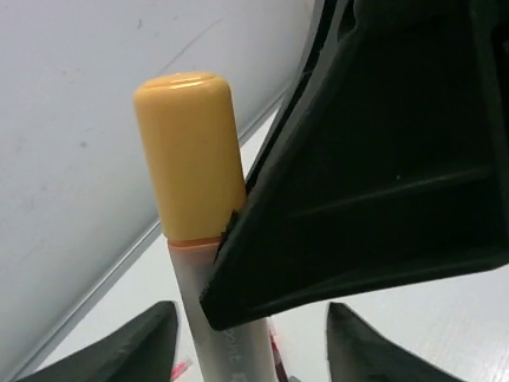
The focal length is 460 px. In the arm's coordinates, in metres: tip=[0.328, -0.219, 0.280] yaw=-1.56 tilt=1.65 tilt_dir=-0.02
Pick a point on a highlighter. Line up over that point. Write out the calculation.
Highlighter: pixel (184, 110)
Going straight down, the gripper lands at: (249, 311)
Error right in the picture ≈ 0.008 m, after correcting for the viewing angle (in raw pixels, the point is left of the landing spot)
Error up in the picture ≈ 0.005 m
Picture right, in the arm's axes = (cos(yaw), sin(yaw)) = (cos(-1.56), sin(-1.56)) = (0.011, -1.000)
Picture up, in the arm's axes = (-sin(yaw), cos(yaw)) = (1.000, 0.011)
Move = error right × picture right + error up × picture up = 0.008 × (0.011, -1.000) + 0.005 × (1.000, 0.011) = (0.005, -0.008) m
New position = tip + move = (0.328, -0.219) + (0.005, -0.008) = (0.333, -0.227) m
Length of the move = √(0.005² + (-0.008)²) = 0.009 m
Already lined up (within 0.02 m)? 0.009 < 0.02, so yes
